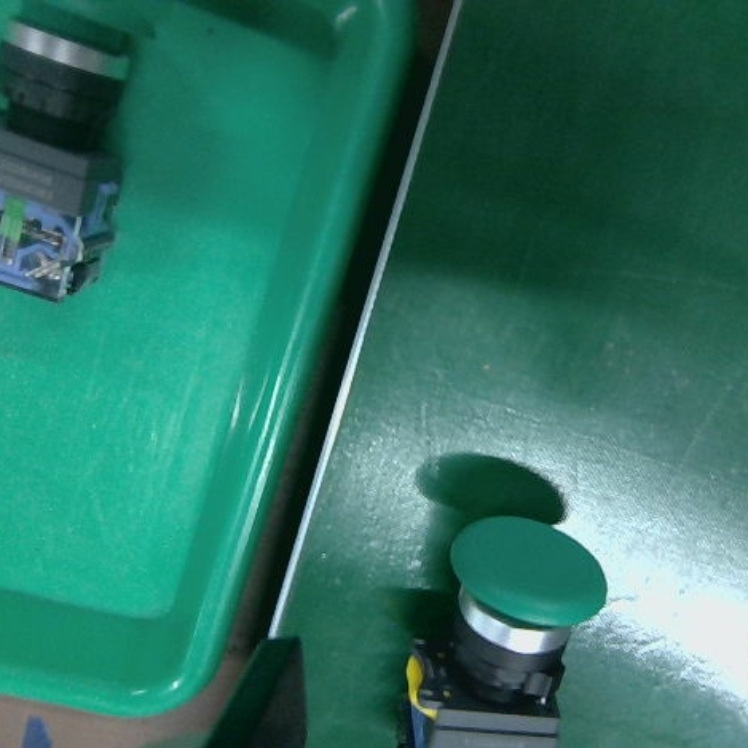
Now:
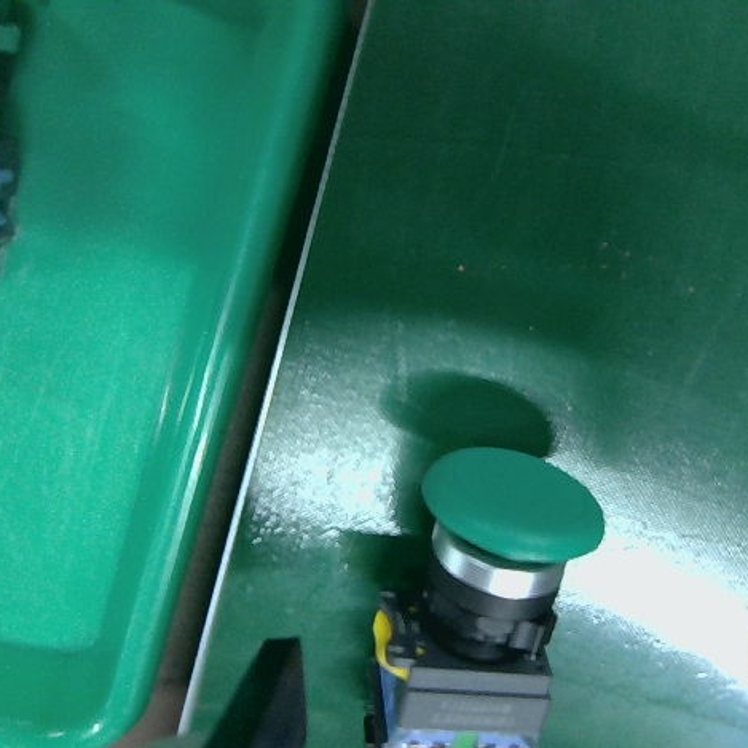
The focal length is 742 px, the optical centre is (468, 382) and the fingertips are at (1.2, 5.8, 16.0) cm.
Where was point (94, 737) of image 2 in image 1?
[173, 693]
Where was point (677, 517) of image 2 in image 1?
[673, 576]
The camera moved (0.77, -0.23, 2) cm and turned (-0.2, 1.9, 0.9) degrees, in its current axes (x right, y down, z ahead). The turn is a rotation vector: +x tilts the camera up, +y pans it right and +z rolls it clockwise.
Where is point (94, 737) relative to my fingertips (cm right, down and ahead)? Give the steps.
Same point in image 1: (173, 693)
Lens distortion: small
Corrected for the turn = (173, 693) rotated by (0.2, -1.9, -0.9) degrees = (150, 699)
Shift in x = 150 − 94 = 56 px
Pixels from centre = 150 − 468 = -318 px
Depth = (focal length × move right − pixels from centre × move ahead) ÷ shift = (742 × 0.77 − (-318) × 2) ÷ 56 = (571.34 − (-636)) ÷ 56 = 1207.34 ÷ 56 = 21.6 cm
Right of the camera = (x − centre x) × depth ÷ focal length = (94 − 468) × 21.6 ÷ 742 = -10.9 cm
Down from the camera = (y − centre y) × depth ÷ focal length = (737 − 382) × 21.6 ÷ 742 = 10.3 cm
From the fingertips = (right, down, depth) − fingertips = (-10.9, 10.3, 21.6) − (1.2, 5.8, 16.0) = (-12.1, 4.5, 5.6) cm
Would closing now pinch that exact spot? no
